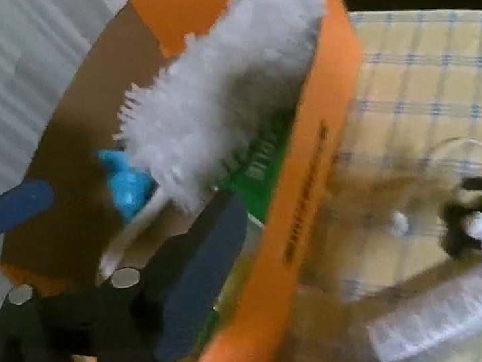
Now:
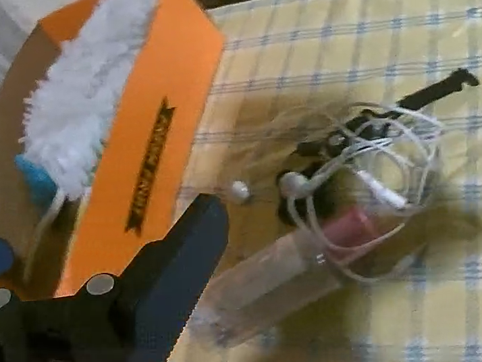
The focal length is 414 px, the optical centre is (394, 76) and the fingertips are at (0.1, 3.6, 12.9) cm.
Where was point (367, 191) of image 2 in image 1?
out of view
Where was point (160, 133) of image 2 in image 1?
[315, 155]
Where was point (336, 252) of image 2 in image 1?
out of view
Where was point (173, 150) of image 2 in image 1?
[321, 172]
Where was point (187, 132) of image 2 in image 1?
[331, 151]
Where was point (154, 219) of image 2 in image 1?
[300, 245]
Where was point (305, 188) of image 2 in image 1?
out of view
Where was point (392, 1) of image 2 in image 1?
out of view
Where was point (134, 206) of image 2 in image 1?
[291, 236]
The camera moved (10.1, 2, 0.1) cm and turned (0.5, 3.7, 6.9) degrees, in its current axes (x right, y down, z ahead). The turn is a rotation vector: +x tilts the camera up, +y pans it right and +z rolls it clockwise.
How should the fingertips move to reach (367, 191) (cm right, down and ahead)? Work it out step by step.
In image 1: out of view, so can't triangulate
Depth ~ 24.3 cm
Right of the camera ~ -1.7 cm
Down from the camera ~ 6.9 cm
From the fingertips = (right, down, depth) - fingertips = (-1.7, 6.9, 24.3) - (0.1, 3.6, 12.9) = (-1.8, 3.3, 11.4) cm
Is that point where the fingertips would close? no
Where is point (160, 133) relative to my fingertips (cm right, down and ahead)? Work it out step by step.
In image 1: (315, 155)
Lens distortion: too large to triangulate
Depth ~ 25.0 cm
Right of the camera ~ -16.1 cm
Down from the camera ~ 3.9 cm
From the fingertips = (right, down, depth) - fingertips = (-16.1, 3.9, 25.0) - (0.1, 3.6, 12.9) = (-16.2, 0.3, 12.1) cm
Is that point where the fingertips would close? no
